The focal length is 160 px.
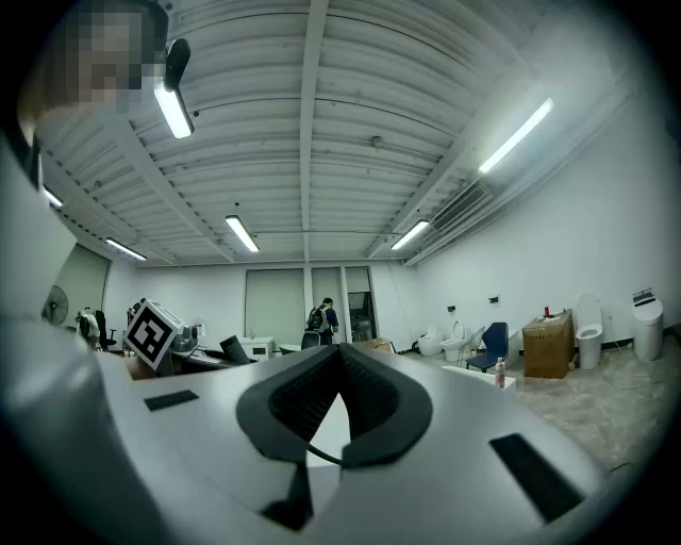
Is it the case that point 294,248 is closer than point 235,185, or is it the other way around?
point 235,185

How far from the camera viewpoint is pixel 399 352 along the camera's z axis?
390.0 cm

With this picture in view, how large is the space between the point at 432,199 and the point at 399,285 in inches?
106.66

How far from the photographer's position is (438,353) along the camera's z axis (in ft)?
10.66

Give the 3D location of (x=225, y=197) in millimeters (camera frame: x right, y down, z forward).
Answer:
(-1676, -1033, 1858)

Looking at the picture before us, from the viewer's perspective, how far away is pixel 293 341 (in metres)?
3.59

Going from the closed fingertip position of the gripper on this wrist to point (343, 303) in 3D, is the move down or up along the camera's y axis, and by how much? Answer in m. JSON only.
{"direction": "down", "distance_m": 0.811}

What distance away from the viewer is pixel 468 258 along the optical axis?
2.91 metres

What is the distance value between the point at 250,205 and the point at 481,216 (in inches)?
148.62

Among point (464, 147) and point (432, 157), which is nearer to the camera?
point (464, 147)

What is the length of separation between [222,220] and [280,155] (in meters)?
1.68

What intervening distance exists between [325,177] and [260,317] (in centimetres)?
342.6

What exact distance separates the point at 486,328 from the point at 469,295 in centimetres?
77.0

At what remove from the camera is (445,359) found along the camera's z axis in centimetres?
281.5

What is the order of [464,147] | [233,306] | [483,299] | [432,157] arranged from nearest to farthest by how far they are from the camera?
[464,147] < [432,157] < [483,299] < [233,306]

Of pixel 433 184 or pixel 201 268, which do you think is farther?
pixel 201 268

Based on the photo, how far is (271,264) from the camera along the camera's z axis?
13.256ft

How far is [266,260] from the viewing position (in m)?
3.83

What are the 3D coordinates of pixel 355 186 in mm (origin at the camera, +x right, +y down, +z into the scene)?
(170, -1164, 2085)

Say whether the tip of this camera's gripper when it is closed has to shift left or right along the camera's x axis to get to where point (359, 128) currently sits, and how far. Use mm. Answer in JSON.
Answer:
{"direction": "right", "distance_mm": 158}

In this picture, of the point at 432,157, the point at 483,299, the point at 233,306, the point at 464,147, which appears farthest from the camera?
the point at 233,306

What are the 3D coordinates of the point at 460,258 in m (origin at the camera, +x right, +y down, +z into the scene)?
(2.602, -0.276, 3.136)

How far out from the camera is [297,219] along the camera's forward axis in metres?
2.69

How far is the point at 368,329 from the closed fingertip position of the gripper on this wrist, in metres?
4.43

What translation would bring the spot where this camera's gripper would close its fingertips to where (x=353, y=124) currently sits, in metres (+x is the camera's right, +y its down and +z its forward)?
(0.103, -1.458, 1.120)

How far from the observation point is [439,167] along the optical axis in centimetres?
165.3

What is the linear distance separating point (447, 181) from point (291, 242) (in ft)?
10.39
